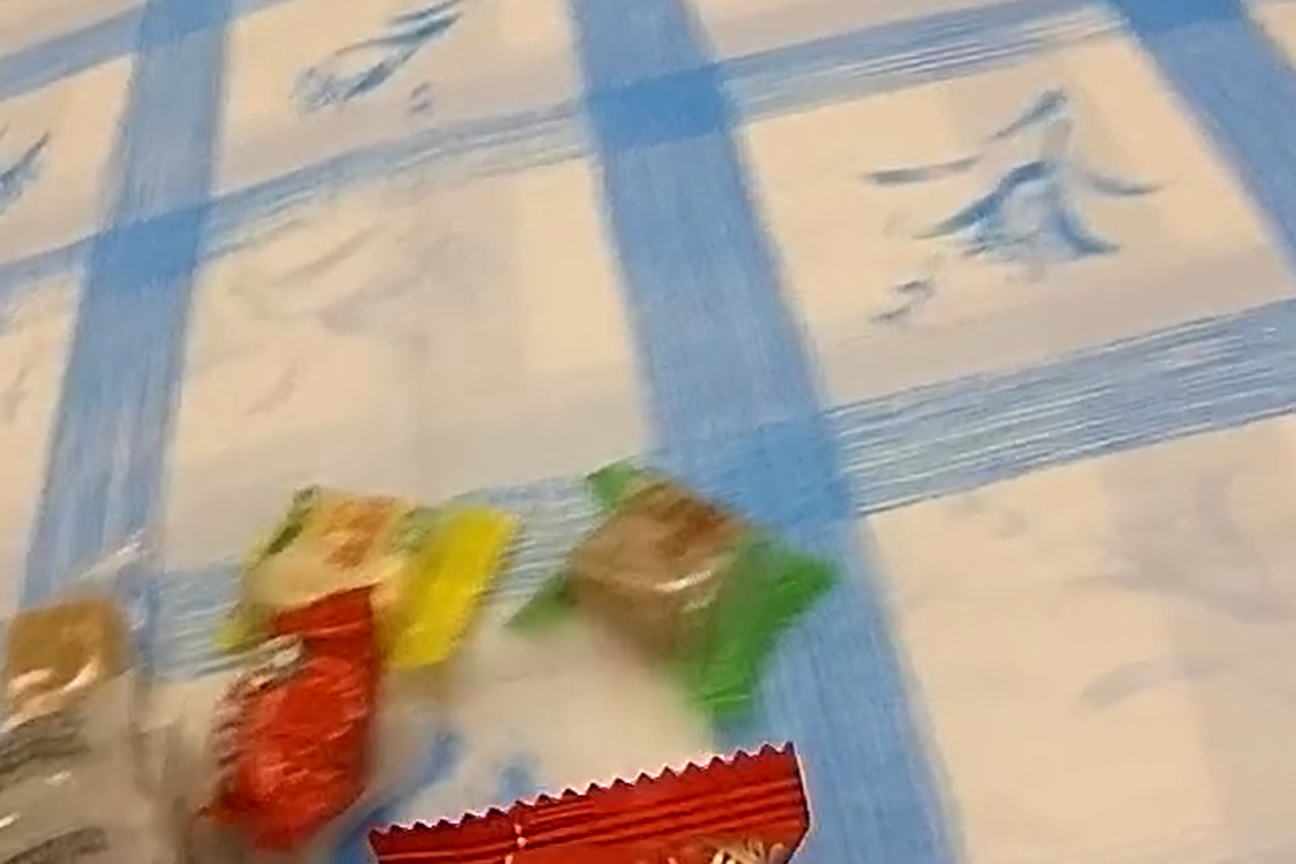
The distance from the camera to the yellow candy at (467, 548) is 9.4 inches.
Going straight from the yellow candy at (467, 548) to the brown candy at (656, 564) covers 1.5 inches.
